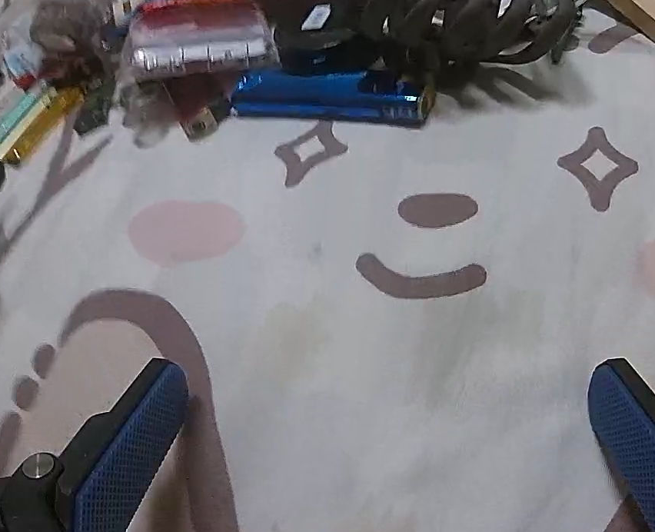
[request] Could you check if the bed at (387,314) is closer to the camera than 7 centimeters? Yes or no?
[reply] No
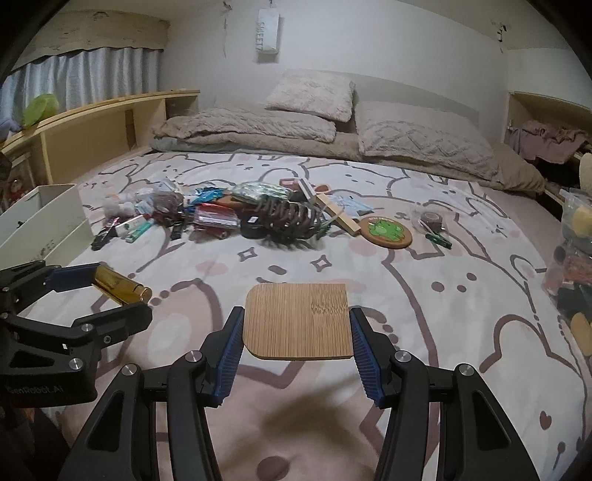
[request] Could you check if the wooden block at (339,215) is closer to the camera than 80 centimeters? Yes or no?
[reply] Yes
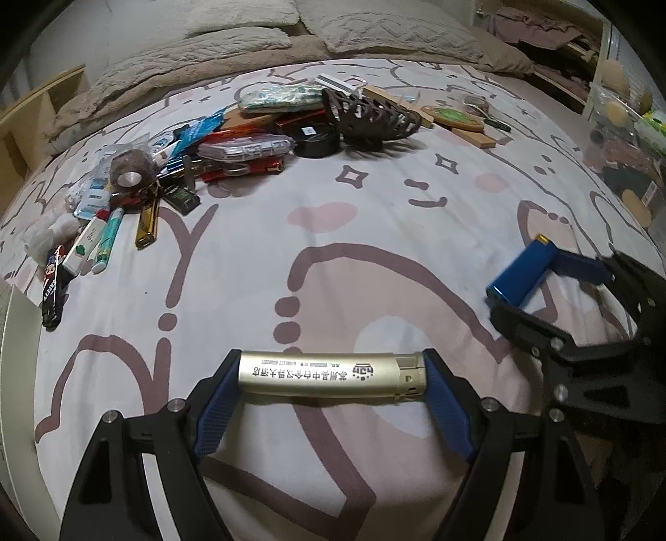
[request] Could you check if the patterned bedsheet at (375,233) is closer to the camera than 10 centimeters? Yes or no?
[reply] No
